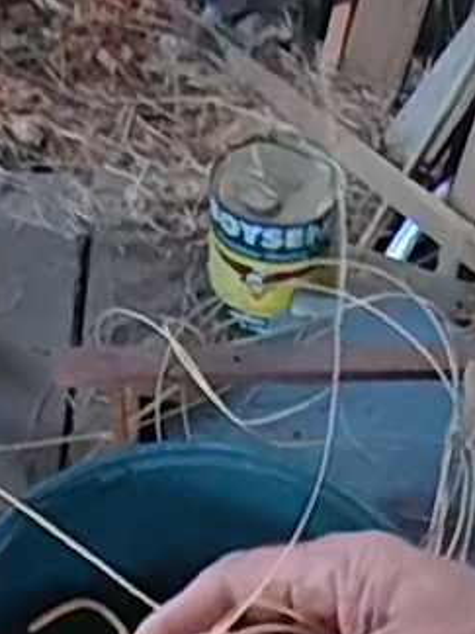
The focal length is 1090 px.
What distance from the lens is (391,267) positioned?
5.092 feet

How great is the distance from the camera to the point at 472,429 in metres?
0.793

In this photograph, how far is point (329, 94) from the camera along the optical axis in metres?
1.993

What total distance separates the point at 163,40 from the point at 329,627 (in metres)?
2.154

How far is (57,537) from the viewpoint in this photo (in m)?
0.691

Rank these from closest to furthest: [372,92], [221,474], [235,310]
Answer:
[221,474] < [235,310] < [372,92]

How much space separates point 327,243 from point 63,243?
43.6cm

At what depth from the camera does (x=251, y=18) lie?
2.389m

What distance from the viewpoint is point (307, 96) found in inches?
78.75

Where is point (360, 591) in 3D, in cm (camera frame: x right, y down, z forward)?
(3.8, 8.4, 33.0)

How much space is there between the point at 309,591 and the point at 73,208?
52.66 inches

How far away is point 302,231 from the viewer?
4.160ft

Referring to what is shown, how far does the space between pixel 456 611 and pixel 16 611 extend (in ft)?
1.328

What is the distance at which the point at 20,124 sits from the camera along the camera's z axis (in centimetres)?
206.4

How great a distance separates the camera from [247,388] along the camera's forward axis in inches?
36.22

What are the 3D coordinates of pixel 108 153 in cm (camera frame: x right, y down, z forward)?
(-22.7, -28.8, 195.6)

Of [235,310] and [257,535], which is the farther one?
[235,310]

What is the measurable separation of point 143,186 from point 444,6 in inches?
27.20

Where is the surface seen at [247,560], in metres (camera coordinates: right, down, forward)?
(0.003, 0.078, 0.347)

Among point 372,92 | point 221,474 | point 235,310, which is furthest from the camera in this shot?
point 372,92

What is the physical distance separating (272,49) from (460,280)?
3.171 feet

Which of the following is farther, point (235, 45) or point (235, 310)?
point (235, 45)

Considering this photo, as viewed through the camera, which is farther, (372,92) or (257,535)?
(372,92)
